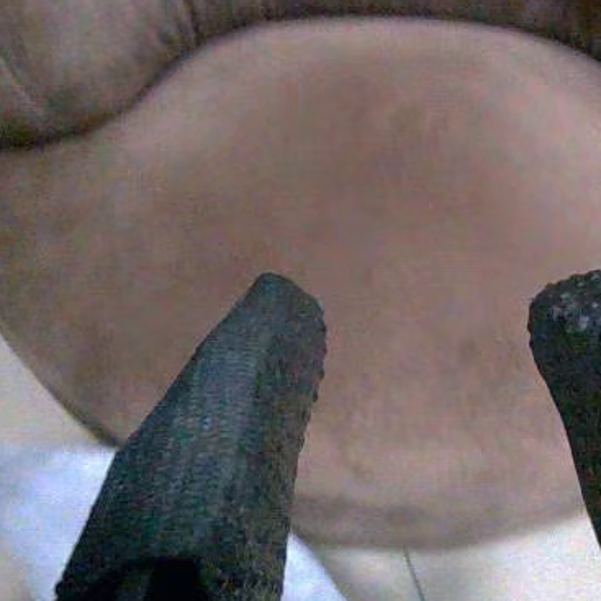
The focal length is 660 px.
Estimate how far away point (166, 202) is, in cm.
55.0
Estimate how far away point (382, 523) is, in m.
0.522
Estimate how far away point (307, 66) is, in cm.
67.1
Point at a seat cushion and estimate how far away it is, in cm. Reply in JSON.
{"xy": [426, 171], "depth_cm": 57.4}
